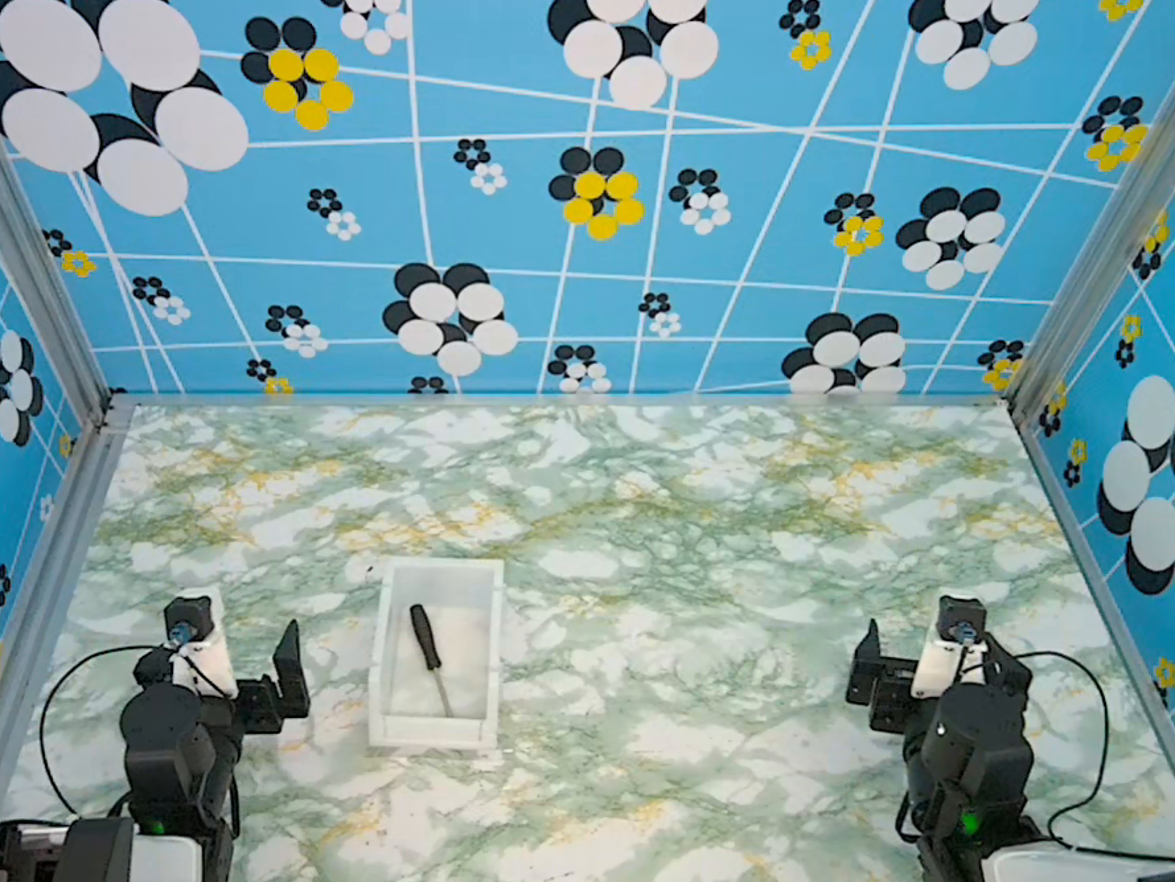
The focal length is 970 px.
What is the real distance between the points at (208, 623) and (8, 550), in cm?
46.5
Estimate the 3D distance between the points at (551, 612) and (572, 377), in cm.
35.3
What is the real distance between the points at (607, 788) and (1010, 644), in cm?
45.3
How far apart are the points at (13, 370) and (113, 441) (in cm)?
14.9
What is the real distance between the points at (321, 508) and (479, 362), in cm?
27.8
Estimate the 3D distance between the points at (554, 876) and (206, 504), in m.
0.57
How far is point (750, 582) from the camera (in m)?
1.06
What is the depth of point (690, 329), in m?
1.19
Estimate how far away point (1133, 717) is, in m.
0.95
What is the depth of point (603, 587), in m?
1.05
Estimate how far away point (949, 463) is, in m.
1.16
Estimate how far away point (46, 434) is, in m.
1.18
